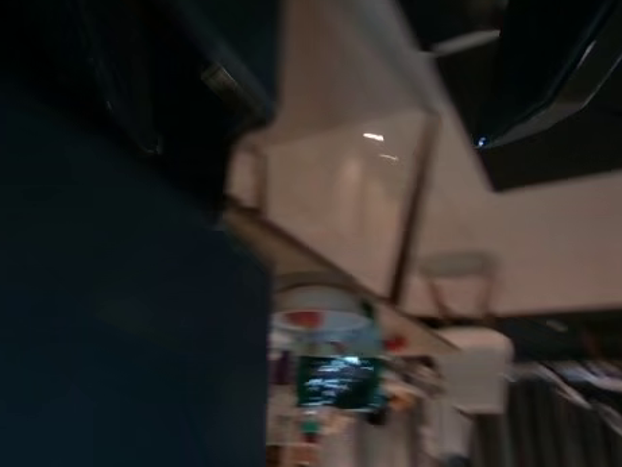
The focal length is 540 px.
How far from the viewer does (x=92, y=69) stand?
3.23 inches

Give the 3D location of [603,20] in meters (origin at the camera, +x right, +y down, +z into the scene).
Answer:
(0.039, -0.028, 0.073)

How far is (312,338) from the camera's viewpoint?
94.7cm

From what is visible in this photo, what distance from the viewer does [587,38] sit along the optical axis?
7.6cm

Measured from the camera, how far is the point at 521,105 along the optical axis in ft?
0.30

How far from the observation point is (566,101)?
84 mm

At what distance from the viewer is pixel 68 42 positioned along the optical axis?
77mm

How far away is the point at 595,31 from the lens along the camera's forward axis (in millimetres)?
75

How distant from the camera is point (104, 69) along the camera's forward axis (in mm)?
83

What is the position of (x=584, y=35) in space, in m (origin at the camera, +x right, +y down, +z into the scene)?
(0.038, -0.027, 0.077)

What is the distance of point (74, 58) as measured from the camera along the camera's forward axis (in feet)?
0.26
